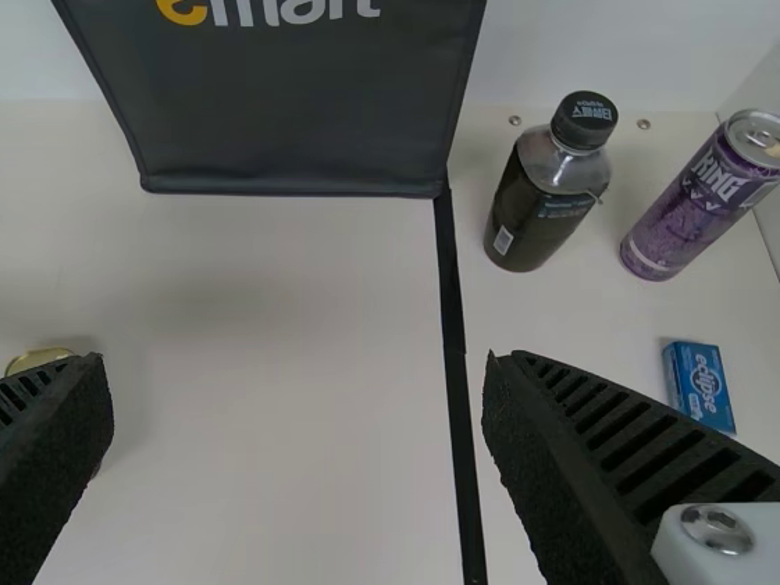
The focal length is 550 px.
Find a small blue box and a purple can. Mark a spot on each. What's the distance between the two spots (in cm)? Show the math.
Small blue box: pixel (698, 388), depth ≈ 44.2 cm
Purple can: pixel (704, 196), depth ≈ 40.9 cm
Offset across the image ≈ 15.0 cm
Depth offset = 44.2 - 40.9 = 3.3 cm
Total distance = sqrt(offset across the image^2 + depth offset^2) = sqrt(15.0^2 + 3.3^2) = 15.4 cm
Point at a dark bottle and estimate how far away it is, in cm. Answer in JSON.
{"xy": [551, 186], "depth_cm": 39.9}
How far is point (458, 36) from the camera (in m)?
0.390
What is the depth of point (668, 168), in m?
0.569
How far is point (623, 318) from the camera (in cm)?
49.0
